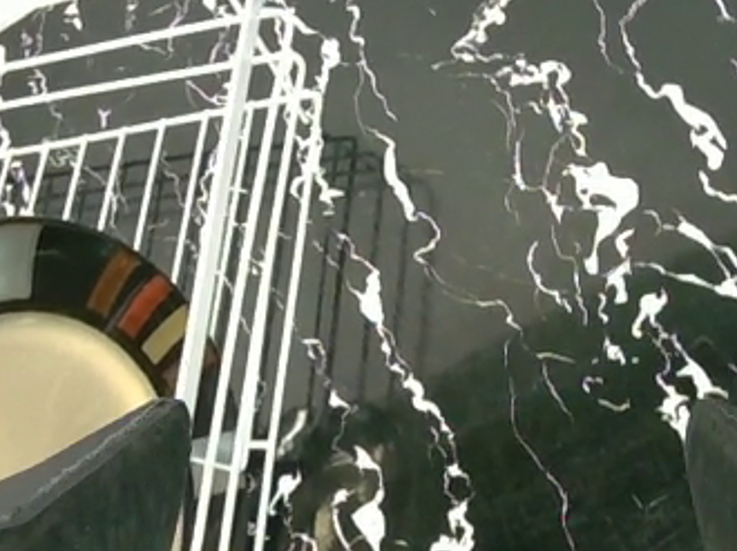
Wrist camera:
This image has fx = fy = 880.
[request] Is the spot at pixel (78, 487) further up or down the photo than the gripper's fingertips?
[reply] The spot at pixel (78, 487) is further down in the photo.
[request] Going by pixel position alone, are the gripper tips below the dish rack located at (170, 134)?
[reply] Yes.
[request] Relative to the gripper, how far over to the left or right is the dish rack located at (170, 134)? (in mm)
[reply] Approximately 162 millimetres to the left.
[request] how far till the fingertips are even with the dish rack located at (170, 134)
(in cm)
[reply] Roughly 34.0 centimetres.
